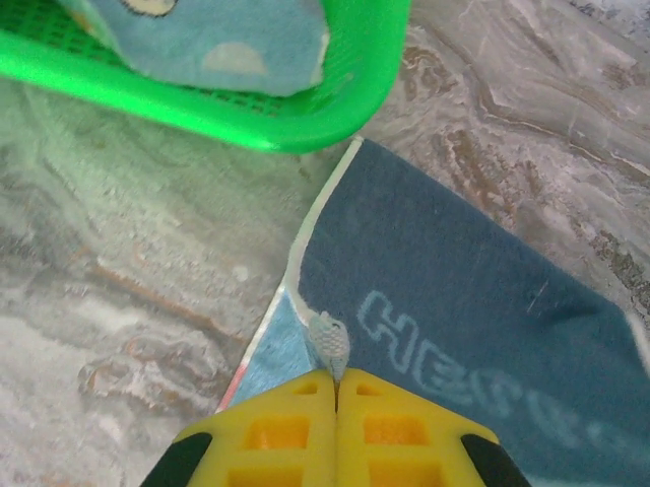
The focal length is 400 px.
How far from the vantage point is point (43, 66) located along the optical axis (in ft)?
0.510

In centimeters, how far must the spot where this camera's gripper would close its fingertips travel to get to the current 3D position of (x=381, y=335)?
17.5

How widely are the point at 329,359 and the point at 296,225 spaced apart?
7.59 inches

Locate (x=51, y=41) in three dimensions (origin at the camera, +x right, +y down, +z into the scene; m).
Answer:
(-0.173, -0.126, 0.244)

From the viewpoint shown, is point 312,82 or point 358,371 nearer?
point 358,371

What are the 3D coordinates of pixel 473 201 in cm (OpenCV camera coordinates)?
(11.4, -3.4, 31.4)

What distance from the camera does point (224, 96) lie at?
0.888ft

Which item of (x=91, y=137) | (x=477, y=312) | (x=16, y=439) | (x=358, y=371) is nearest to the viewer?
(x=358, y=371)

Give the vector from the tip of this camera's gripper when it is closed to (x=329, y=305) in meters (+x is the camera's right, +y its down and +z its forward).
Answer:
(-0.002, 0.005, 0.165)

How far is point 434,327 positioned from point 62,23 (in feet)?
1.021

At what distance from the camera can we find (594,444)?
0.919 feet

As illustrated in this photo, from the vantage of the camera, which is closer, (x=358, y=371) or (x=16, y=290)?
(x=358, y=371)

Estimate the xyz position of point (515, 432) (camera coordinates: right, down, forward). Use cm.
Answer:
(12.6, 12.8, 26.8)

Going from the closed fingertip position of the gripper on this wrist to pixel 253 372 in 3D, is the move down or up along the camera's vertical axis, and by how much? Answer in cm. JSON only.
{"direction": "down", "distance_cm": 4.7}

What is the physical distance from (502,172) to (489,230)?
55 millimetres

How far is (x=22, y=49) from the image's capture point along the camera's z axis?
155mm

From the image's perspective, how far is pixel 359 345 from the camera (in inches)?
9.99

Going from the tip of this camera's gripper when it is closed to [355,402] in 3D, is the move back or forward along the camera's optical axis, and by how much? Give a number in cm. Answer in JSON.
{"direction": "back", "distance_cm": 1.9}

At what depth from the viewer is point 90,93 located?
16.3 centimetres

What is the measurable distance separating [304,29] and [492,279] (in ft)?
0.738

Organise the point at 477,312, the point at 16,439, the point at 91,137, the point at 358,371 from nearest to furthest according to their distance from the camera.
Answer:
the point at 358,371 → the point at 16,439 → the point at 91,137 → the point at 477,312

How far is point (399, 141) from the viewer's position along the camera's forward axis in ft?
1.001

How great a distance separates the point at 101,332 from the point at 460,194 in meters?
0.267

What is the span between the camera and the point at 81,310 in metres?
0.234

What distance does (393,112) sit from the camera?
30.8 cm

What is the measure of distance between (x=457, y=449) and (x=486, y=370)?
24.4 cm
